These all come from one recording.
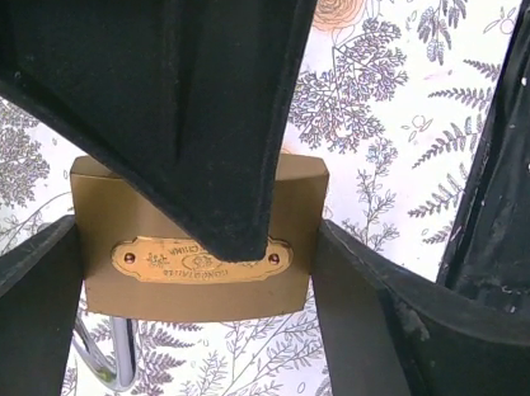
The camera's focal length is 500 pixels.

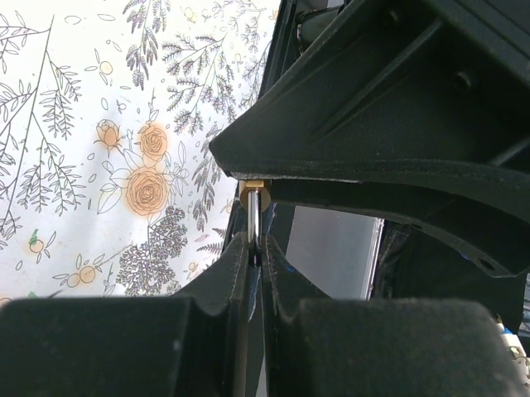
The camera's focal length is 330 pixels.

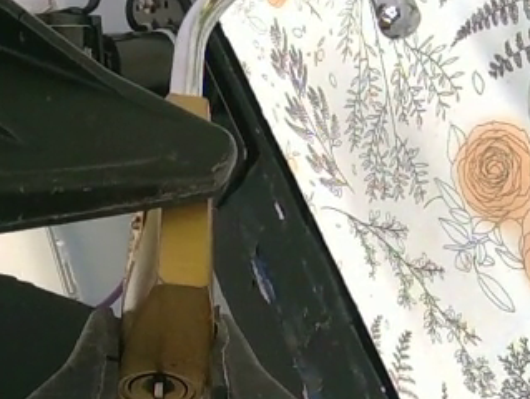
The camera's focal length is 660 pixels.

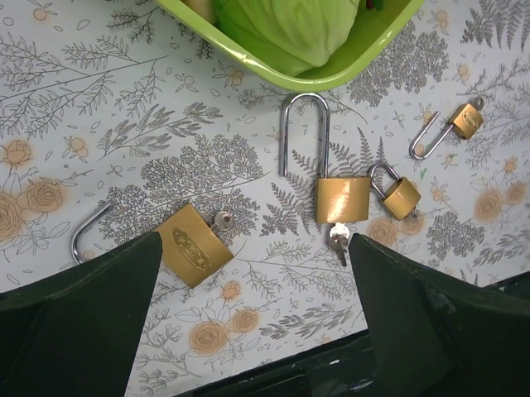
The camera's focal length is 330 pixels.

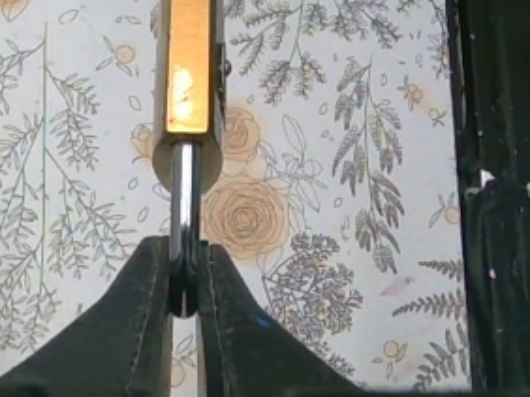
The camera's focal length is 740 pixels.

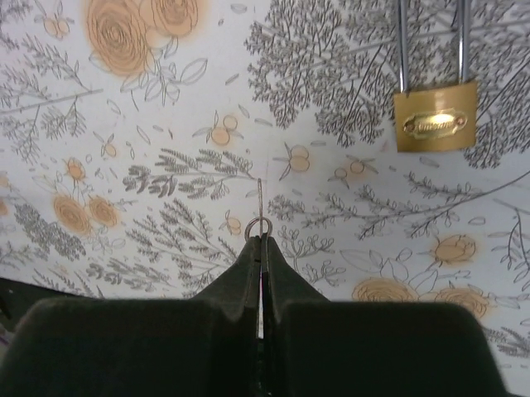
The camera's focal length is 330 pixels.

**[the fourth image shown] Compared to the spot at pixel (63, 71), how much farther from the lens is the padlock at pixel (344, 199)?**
approx. 6.5 cm

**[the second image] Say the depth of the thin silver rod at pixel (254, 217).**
approx. 11.8 cm

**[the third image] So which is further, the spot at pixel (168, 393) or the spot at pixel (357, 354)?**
the spot at pixel (357, 354)

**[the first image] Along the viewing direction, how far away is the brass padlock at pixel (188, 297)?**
approx. 14.2 cm

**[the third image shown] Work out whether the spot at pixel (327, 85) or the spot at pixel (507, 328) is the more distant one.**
the spot at pixel (327, 85)

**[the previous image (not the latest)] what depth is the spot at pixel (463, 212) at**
approx. 37.6 cm

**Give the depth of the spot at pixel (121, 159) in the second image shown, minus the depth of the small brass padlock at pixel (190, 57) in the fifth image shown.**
13.1 cm

